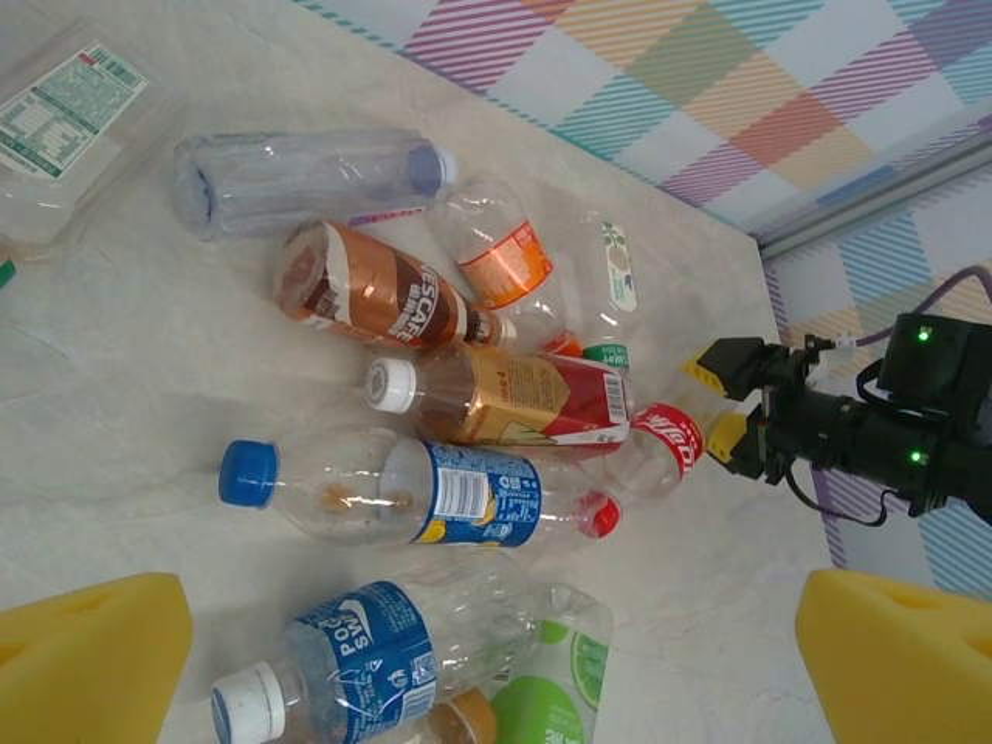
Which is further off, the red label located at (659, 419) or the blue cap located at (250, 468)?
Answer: The red label.
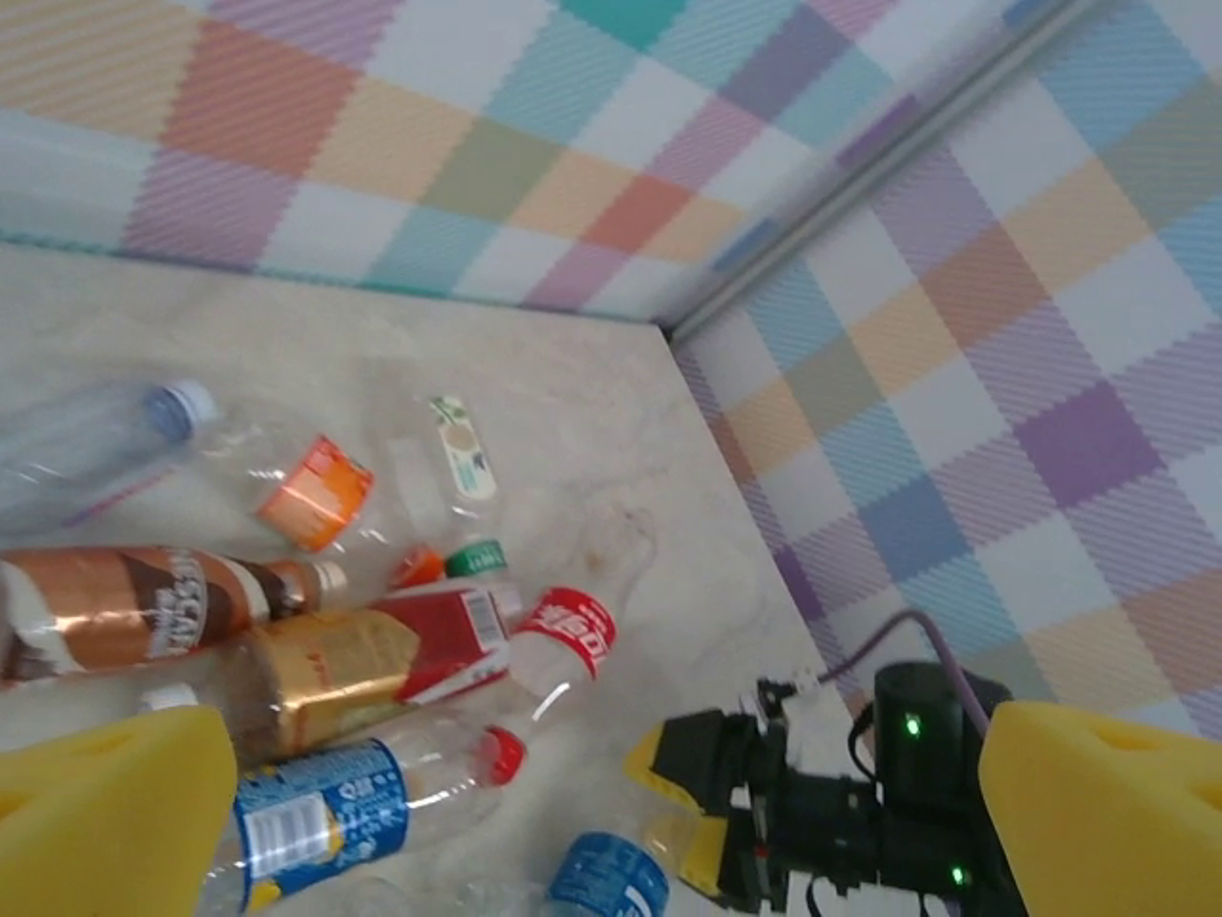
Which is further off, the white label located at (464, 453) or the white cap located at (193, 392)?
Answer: The white label.
